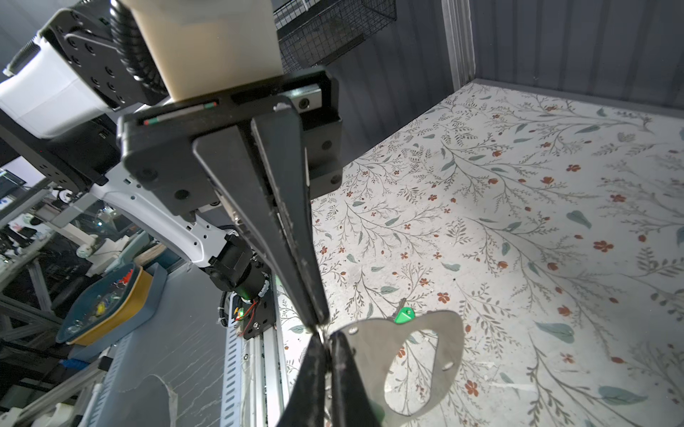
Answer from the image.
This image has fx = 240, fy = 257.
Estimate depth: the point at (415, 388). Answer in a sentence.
Along the camera's viewing axis, the point at (415, 388) is 298 mm out.
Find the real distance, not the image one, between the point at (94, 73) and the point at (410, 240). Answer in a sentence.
The point at (94, 73) and the point at (410, 240) sit about 446 mm from each other.
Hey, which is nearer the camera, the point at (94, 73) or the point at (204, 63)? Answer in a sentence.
For the point at (94, 73) versus the point at (204, 63), closer to the camera is the point at (204, 63).
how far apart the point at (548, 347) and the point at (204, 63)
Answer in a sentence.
The point at (548, 347) and the point at (204, 63) are 394 mm apart.
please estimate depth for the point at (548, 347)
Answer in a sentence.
The point at (548, 347) lies at roughly 266 mm from the camera.
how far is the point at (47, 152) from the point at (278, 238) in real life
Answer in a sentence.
The point at (47, 152) lies at a distance from the point at (278, 238) of about 402 mm.
